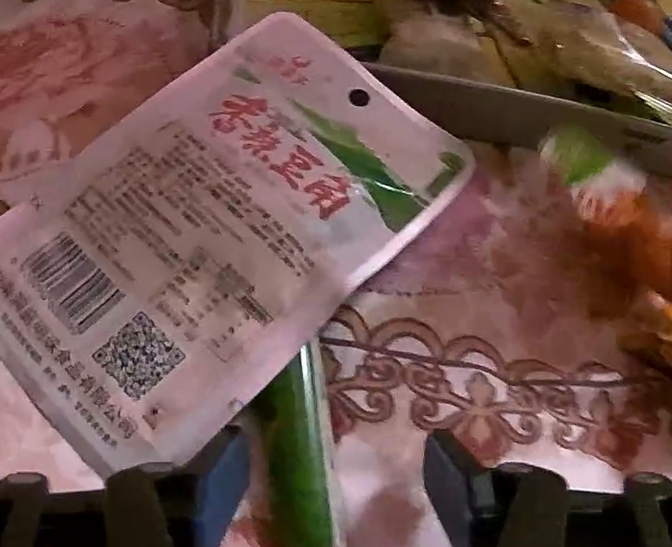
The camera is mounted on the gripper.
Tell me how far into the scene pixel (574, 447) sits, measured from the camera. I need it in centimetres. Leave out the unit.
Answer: 18.1
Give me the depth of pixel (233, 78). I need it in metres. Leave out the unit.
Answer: 0.202
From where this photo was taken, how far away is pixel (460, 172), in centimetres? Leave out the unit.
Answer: 20.3
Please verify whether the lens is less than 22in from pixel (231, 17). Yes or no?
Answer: Yes
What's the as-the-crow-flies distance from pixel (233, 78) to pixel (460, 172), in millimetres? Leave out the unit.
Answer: 85
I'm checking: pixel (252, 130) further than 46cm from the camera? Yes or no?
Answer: No
